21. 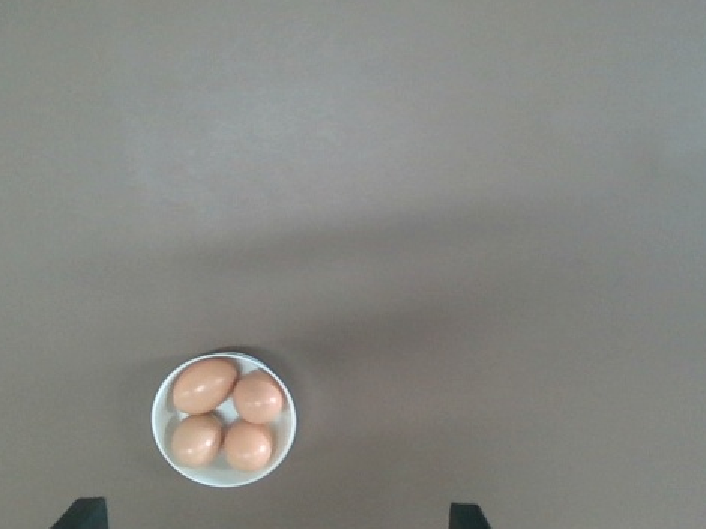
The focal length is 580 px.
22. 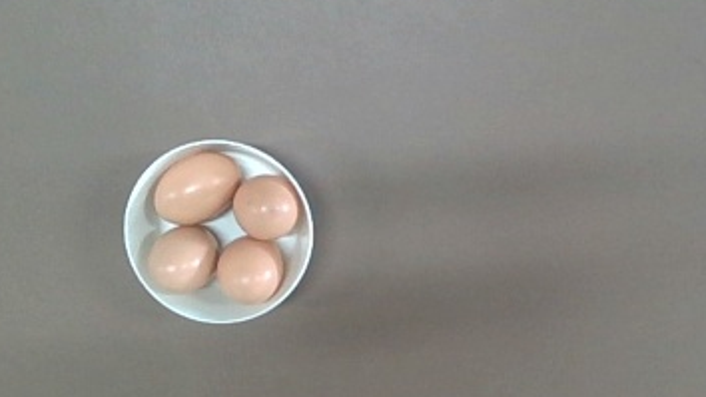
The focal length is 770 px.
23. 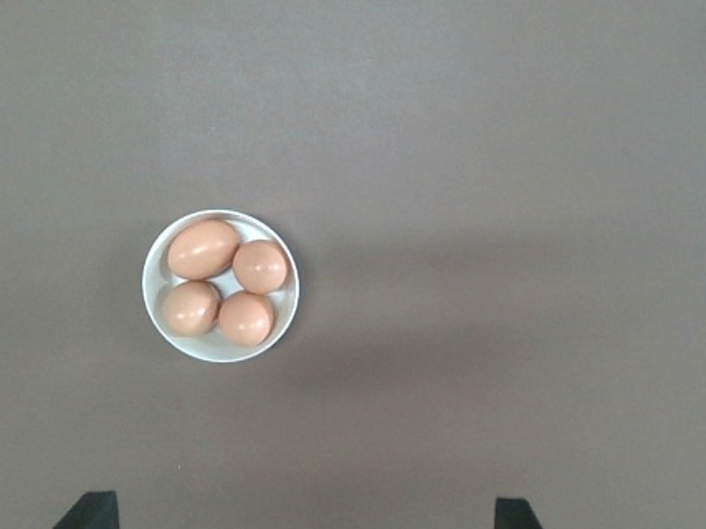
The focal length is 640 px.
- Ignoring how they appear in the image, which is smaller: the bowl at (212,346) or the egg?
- The egg
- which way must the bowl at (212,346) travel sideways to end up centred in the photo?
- Right
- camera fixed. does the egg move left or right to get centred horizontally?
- Right
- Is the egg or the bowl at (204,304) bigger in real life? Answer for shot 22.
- The bowl
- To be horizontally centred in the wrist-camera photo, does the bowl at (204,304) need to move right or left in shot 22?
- Right
